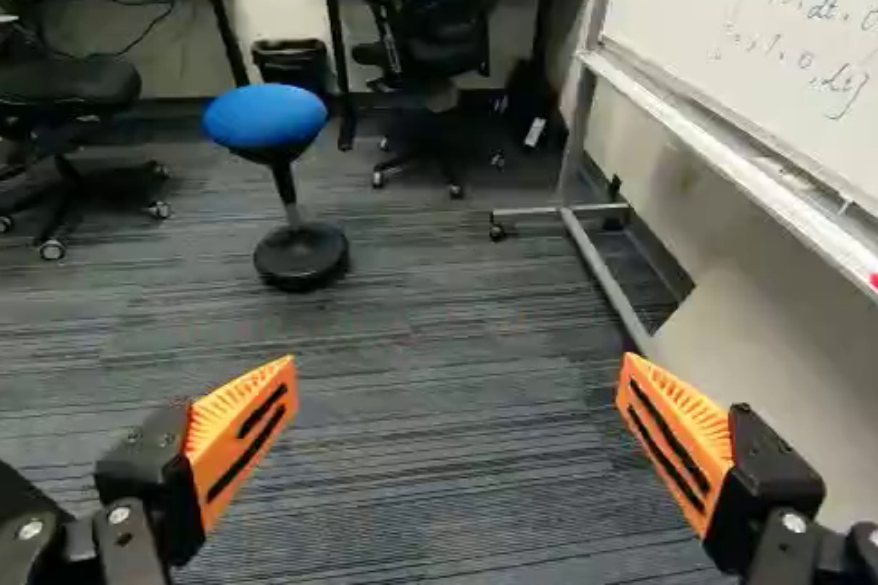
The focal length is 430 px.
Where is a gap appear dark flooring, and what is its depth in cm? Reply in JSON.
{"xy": [457, 520], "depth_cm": 92.6}
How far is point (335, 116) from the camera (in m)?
2.608
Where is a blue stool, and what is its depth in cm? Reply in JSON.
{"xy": [270, 123], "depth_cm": 109.6}
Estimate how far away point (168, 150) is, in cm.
222.8
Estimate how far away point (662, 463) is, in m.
0.148
